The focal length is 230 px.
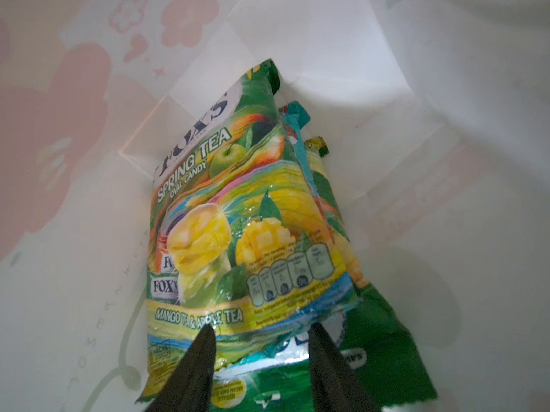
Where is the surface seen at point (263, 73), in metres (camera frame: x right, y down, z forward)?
(-0.009, -0.085, 0.157)

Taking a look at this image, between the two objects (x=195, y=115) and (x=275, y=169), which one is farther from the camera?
(x=195, y=115)

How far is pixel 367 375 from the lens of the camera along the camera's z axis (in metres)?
0.101

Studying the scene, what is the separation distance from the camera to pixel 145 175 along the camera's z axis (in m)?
0.198

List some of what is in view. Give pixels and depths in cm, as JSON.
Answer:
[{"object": "green-yellow packet", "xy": [223, 220], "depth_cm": 12.7}]

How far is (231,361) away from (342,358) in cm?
7.0

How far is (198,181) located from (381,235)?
12.7 cm

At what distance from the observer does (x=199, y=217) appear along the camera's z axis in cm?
13.7

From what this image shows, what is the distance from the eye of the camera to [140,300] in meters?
0.159

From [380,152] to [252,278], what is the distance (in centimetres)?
12.3

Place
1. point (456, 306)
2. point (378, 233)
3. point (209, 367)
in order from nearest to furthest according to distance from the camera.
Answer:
point (209, 367)
point (456, 306)
point (378, 233)

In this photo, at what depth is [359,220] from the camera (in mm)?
171

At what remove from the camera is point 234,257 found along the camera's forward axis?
0.120 m

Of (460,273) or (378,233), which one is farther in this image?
(378,233)

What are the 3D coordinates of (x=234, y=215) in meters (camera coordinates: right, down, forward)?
(-0.022, 0.005, 0.124)

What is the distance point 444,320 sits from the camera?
138 mm

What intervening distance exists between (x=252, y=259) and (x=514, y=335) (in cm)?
13.6

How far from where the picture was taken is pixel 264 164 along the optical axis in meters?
0.124
